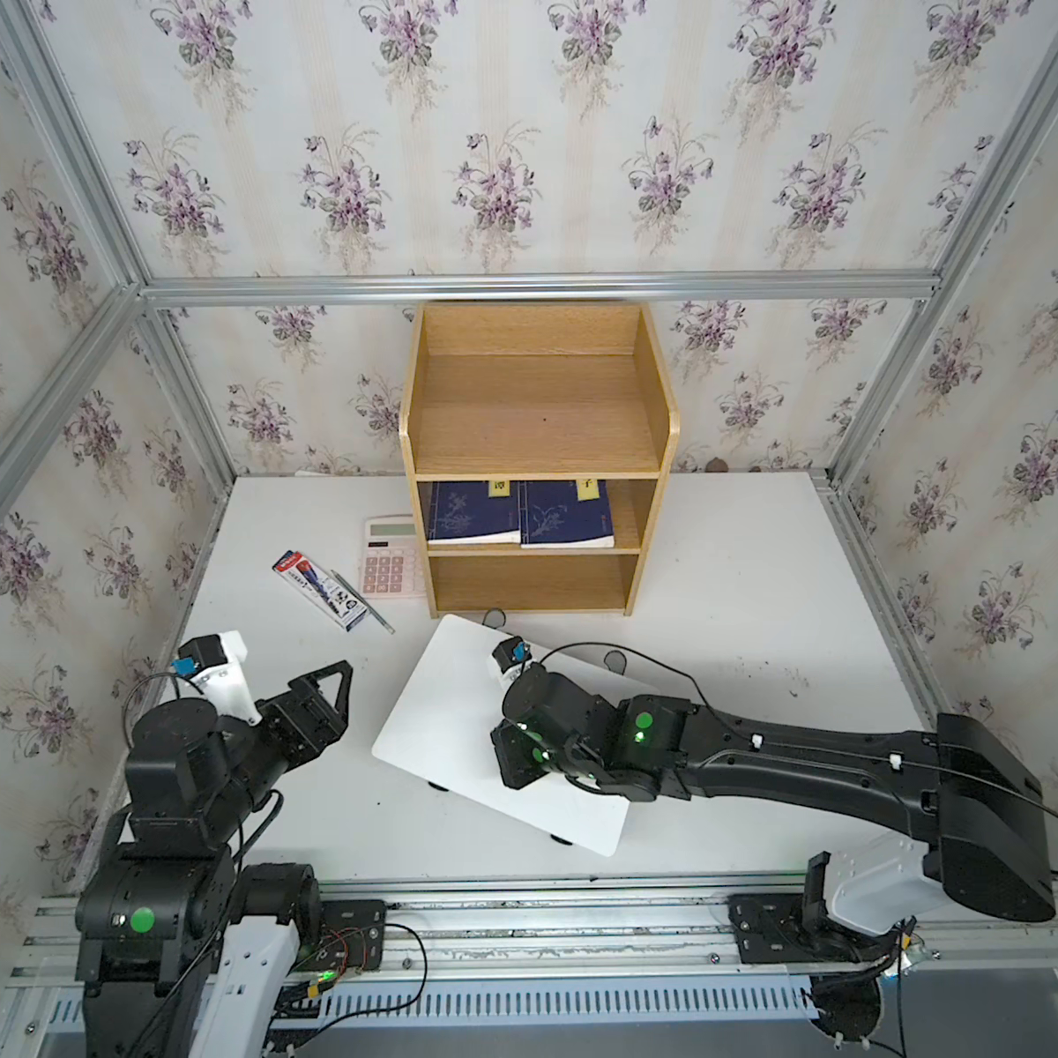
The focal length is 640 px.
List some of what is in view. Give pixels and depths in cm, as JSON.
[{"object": "wooden shelf unit", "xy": [540, 440], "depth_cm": 82.5}, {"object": "pink calculator", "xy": [393, 565], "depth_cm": 107.6}]
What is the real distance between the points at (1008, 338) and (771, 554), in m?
0.452
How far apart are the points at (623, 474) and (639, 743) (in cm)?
35.5
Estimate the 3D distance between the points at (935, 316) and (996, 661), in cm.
52.4
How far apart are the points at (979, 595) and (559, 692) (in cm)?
74.2
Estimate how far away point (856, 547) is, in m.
1.152
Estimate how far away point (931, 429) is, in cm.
103.7
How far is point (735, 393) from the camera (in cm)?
115.8
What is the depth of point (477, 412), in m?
0.855
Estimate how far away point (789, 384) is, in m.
1.143
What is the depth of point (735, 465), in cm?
126.1
